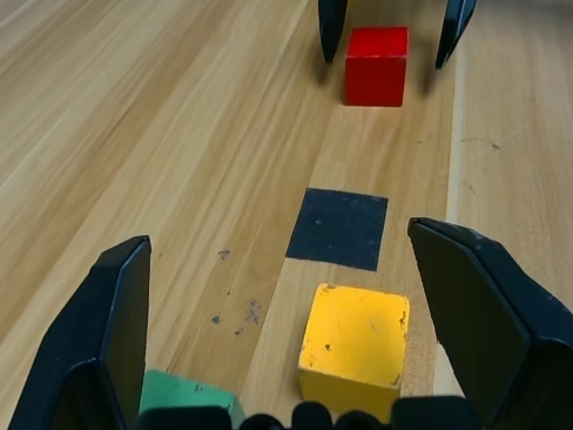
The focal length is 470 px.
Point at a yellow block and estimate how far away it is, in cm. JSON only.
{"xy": [354, 343], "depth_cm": 17.9}
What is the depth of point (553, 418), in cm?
7.4
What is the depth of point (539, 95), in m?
0.312
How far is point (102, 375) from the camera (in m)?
0.076
